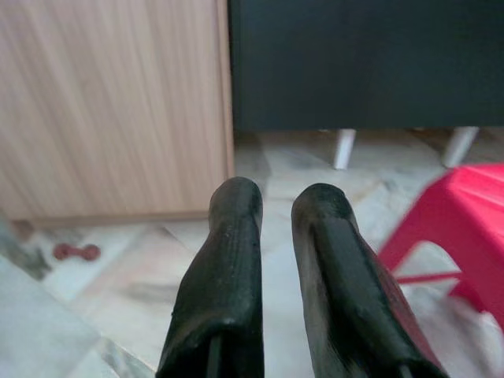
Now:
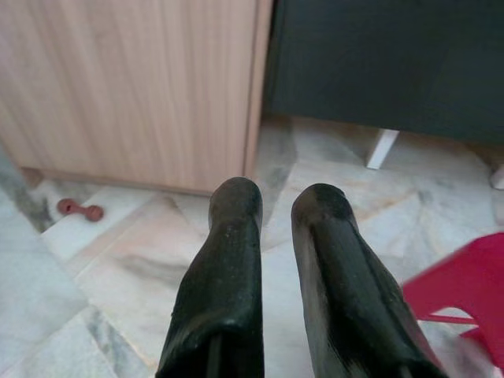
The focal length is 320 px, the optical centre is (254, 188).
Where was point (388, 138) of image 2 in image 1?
[347, 140]
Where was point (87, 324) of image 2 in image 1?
[102, 355]
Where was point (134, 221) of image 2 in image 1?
[130, 253]
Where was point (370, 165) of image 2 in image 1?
[337, 166]
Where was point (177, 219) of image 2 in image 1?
[171, 244]
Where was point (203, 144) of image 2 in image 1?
[187, 166]
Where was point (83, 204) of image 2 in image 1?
[77, 246]
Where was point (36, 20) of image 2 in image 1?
[27, 77]
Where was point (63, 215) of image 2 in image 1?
[59, 260]
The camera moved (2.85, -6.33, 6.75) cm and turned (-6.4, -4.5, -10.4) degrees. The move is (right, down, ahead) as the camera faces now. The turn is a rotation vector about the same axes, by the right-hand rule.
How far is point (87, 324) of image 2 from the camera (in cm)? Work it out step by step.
Same point in image 1: (102, 355)
Lens distortion: small
With the camera's turn undone = (102, 355) rotated by (6.4, 4.5, 10.4) degrees = (115, 282)
Shift in y = 282 - 324 = -42 px
Pixels from centre = 282 - 188 = 94 px
Depth = (focal length · move down - pixels from centre · move ahead) / shift = (320 · (-6.33) - 94 · 6.75) / (-42) = (-2025.6 - 634.5) / (-42) = -2660.1 / (-42) = 63.3 cm
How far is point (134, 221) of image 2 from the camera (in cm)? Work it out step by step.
Same point in image 1: (130, 253)
Lens distortion: small
With the camera's turn undone = (130, 253) rotated by (6.4, 4.5, 10.4) degrees = (153, 195)
Shift in y = 195 - 221 = -26 px
Pixels from centre = 195 - 188 = 7 px
Depth = (focal length · move down - pixels from centre · move ahead) / shift = (320 · (-6.33) - 7 · 6.75) / (-26) = (-2025.6 - 47.25) / (-26) = -2072.85 / (-26) = 79.7 cm
